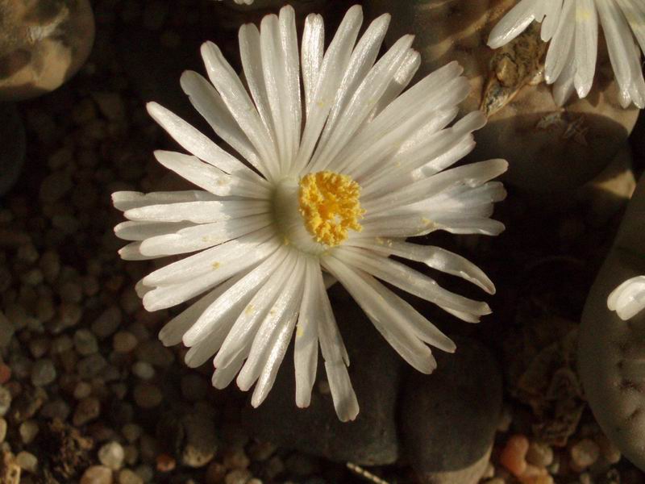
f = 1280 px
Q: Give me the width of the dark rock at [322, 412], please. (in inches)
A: 0.5 in
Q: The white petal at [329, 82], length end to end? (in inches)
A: 0.6 in
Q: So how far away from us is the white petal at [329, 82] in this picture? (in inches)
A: 4.3 in
